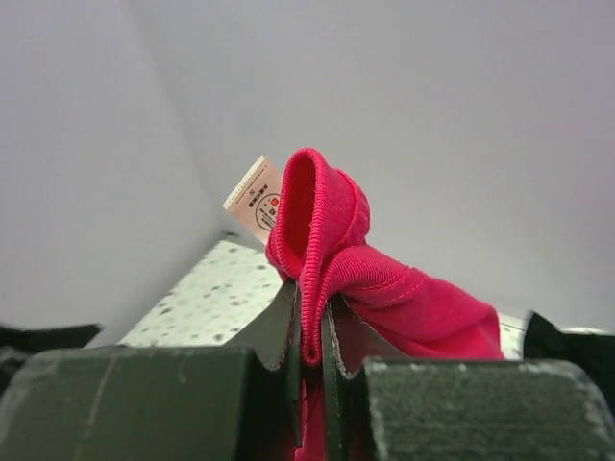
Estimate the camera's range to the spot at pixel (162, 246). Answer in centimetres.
Somewhere near 91.4 cm.

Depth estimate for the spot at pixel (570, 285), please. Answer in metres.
0.589 m.

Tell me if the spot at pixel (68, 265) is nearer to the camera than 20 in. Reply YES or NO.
NO

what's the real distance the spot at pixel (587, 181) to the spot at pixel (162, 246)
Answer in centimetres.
Around 84.5 cm, point to point.

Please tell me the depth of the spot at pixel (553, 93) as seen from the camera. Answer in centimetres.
43.5 cm from the camera.

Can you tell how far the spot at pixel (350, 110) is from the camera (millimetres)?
About 600 mm from the camera.

